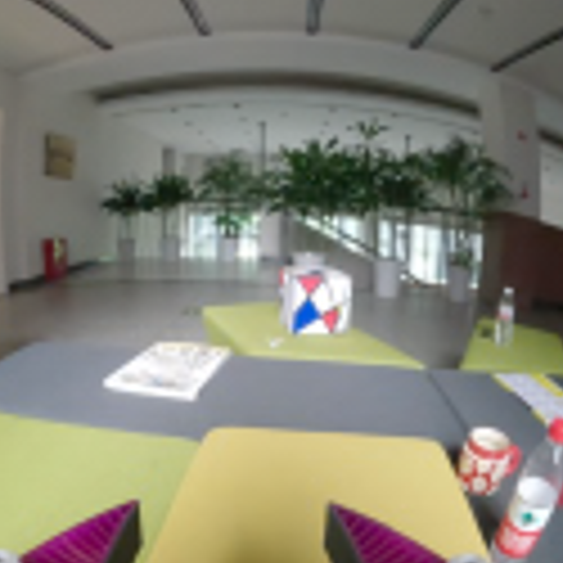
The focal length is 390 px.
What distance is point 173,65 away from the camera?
4.68 meters

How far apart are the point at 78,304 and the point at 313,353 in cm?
309.6

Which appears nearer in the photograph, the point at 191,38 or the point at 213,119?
the point at 191,38

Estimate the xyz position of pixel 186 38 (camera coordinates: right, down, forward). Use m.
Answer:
(-0.984, -2.985, 3.933)

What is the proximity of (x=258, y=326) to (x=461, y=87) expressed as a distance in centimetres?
520.4

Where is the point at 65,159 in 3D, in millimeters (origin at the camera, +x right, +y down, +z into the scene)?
(-3149, -2005, 5142)

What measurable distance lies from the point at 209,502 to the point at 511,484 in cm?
53.8

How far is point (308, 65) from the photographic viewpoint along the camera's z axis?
15.821 feet

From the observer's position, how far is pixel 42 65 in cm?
373.8

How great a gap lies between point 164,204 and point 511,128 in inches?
214.32

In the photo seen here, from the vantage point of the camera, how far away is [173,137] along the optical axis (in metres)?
8.70

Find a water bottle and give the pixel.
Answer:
(538,493)

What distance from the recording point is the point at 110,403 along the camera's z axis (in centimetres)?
80.0

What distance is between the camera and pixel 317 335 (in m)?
1.39

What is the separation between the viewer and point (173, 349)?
1147 millimetres

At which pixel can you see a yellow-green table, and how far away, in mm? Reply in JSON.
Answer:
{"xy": [236, 488], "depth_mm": 503}

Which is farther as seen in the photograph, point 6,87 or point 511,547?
point 6,87

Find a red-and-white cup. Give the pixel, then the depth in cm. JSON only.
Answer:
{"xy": [493, 448], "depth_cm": 54.8}

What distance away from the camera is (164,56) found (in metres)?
4.36

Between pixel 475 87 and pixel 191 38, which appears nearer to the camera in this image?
pixel 191 38
